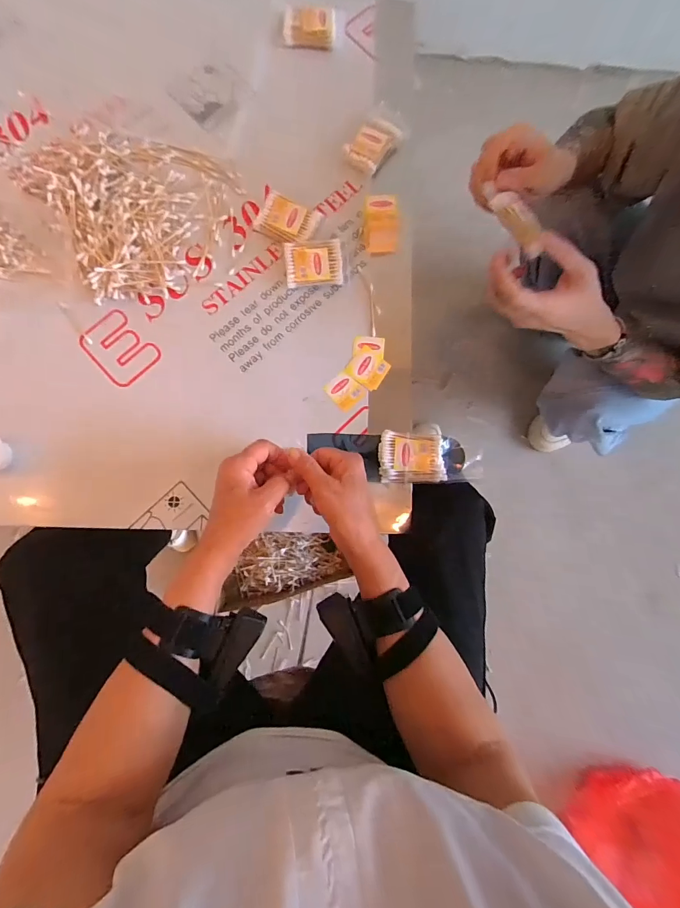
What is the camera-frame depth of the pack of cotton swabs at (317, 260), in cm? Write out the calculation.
Opposite edges: (284, 263), (343, 263)
Physical size parallel to the image plane ≈ 7.8 cm
Size in the image = 343 - 284 = 59 px
Focal length ≈ 380 px
Depth = focal length * physical size / size in the image = 380 * 7.8 / 59 = 50.2 cm
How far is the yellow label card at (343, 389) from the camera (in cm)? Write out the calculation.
Opposite edges: (334, 378), (357, 404)
Physical size parallel to the image plane ≈ 4.6 cm
Size in the image = sqrt((357 - 334)^2 + (404 - 378)^2) = 35 px
Depth = focal length * physical size / size in the image = 380 * 4.6 / 35 = 49.9 cm
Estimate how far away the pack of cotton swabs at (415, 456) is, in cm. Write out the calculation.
Opposite edges: (378, 456), (442, 456)
Physical size parallel to the image plane ≈ 8.1 cm
Size in the image = 442 - 378 = 64 px
Depth = focal length * physical size / size in the image = 380 * 8.1 / 64 = 48.1 cm
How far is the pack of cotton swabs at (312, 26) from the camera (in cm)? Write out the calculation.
Opposite edges: (281, 29), (336, 29)
Physical size parallel to the image plane ≈ 7.8 cm
Size in the image = 336 - 281 = 55 px
Depth = focal length * physical size / size in the image = 380 * 7.8 / 55 = 53.9 cm
